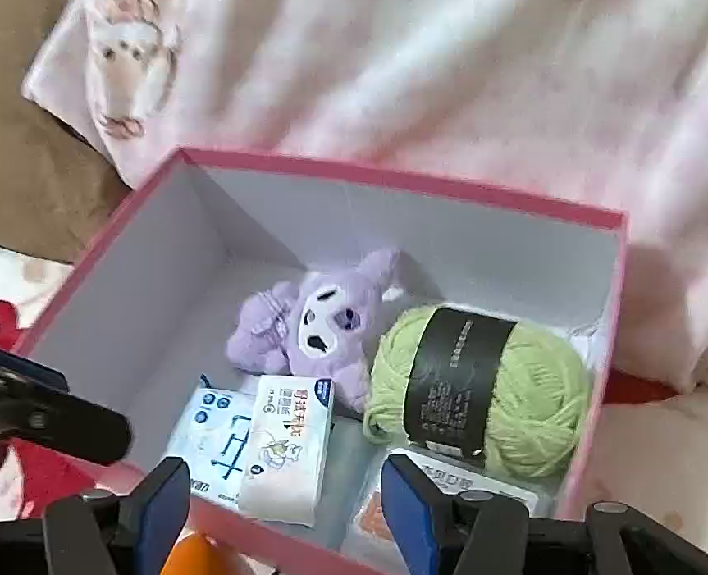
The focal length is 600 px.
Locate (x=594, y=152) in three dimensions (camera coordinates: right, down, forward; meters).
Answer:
(0.136, -0.076, 0.321)

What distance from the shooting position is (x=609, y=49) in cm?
28.6

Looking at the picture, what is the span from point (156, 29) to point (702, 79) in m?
0.335

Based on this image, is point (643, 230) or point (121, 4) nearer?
point (643, 230)

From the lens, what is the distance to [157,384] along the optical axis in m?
0.404

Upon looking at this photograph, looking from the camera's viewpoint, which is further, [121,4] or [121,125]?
[121,125]

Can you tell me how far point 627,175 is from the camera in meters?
0.313

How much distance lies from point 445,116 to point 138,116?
0.217 meters

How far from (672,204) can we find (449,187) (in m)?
0.124

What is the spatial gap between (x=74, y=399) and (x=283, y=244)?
0.902ft

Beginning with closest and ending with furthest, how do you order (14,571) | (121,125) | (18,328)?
1. (14,571)
2. (121,125)
3. (18,328)

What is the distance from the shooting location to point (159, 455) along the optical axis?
0.366m

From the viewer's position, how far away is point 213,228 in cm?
45.0

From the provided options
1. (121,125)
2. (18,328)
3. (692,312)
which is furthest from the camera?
(18,328)

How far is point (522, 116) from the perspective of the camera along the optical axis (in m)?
0.330

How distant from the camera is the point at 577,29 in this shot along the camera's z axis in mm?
288

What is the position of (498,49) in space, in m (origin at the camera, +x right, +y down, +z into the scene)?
(0.080, -0.129, 0.310)

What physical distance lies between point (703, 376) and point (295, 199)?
11.08 inches

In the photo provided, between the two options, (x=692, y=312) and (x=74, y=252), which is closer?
(x=692, y=312)

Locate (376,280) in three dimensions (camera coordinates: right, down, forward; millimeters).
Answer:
(14, -4, 384)

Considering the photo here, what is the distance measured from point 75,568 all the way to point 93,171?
0.442m

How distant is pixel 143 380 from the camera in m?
0.402

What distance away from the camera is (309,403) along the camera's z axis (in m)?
0.332
